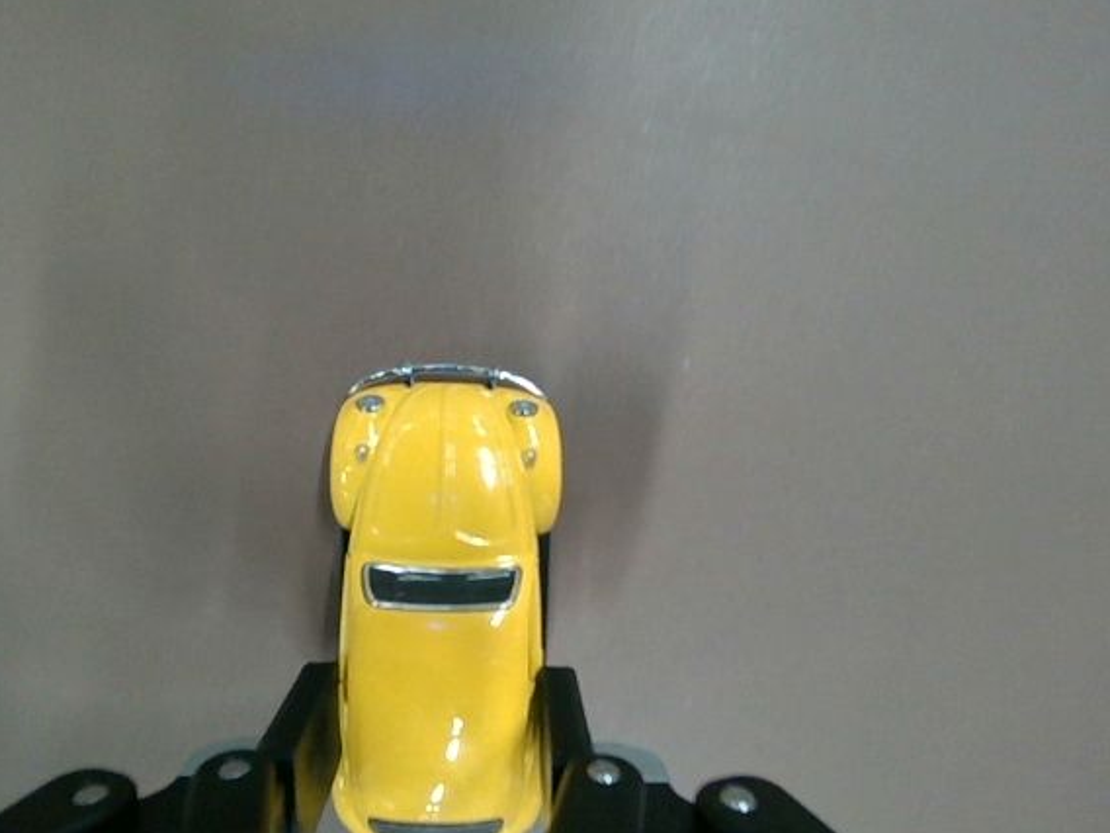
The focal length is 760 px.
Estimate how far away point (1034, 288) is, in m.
0.174
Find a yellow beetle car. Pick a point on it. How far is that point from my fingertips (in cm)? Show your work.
Where the fingertips would meet: pixel (443, 708), depth ≈ 16.4 cm
Yellow beetle car: pixel (446, 450), depth ≈ 14.7 cm
Forward = object depth − fingertip depth = 14.7 − 16.4 = -1.7 cm
Right of the fingertips ≈ 0.2 cm
Down from the fingertips ≈ -5.6 cm
Total distance = √(forward² + right² + down²) = √((-1.7)² + 0.2² + (-5.6)²) = 5.9 cm
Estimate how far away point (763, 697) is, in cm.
18.0
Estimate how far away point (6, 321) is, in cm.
16.5
